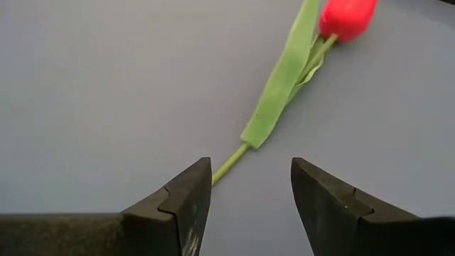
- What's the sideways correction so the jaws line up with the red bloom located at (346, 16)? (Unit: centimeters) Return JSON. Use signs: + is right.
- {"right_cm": 7.2}
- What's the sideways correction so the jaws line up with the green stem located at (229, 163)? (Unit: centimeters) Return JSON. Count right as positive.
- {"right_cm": -1.1}
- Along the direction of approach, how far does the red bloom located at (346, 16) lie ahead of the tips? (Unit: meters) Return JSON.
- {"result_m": 0.084}
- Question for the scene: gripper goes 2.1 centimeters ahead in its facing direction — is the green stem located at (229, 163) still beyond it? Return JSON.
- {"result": true}
